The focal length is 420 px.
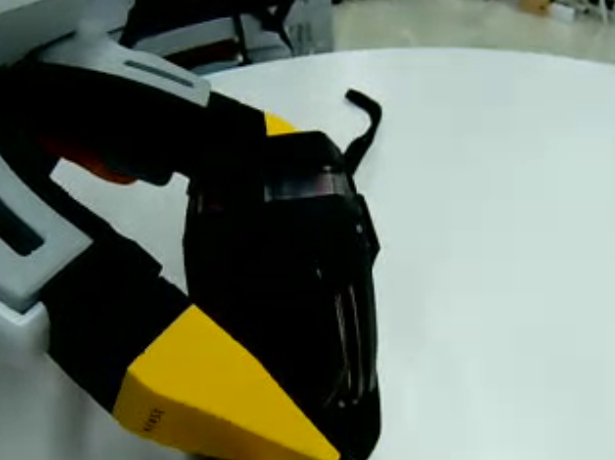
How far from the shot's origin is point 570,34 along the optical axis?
2.519 m

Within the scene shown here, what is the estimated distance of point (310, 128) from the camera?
0.290m

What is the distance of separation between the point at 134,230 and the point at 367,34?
2.541m

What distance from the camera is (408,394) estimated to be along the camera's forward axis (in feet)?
0.463

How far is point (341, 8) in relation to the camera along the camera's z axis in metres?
2.936

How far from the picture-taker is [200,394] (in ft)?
0.239

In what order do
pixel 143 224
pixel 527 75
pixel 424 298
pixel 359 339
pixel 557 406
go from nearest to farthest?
pixel 359 339
pixel 557 406
pixel 424 298
pixel 143 224
pixel 527 75

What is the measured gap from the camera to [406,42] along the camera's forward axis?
225.6cm

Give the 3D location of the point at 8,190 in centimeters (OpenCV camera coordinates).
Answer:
(-6.7, -1.2, 7.7)

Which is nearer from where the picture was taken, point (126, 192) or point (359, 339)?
point (359, 339)

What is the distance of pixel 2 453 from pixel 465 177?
286mm

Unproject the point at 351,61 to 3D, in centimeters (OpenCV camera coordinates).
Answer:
(4.1, -16.6, 38.2)

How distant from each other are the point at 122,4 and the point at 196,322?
1.071 meters

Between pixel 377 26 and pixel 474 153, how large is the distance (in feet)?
8.763

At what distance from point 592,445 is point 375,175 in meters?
0.179

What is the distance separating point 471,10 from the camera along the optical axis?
283.0 cm

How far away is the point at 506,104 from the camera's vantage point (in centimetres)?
29.9

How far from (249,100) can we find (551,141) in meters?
0.239

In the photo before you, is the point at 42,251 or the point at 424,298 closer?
the point at 42,251

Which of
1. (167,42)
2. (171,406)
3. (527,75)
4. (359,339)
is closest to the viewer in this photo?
(171,406)

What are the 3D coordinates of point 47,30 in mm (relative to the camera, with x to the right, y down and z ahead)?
(-83, -68, 104)

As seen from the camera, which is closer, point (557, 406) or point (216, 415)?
point (216, 415)

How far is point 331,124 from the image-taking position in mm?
292
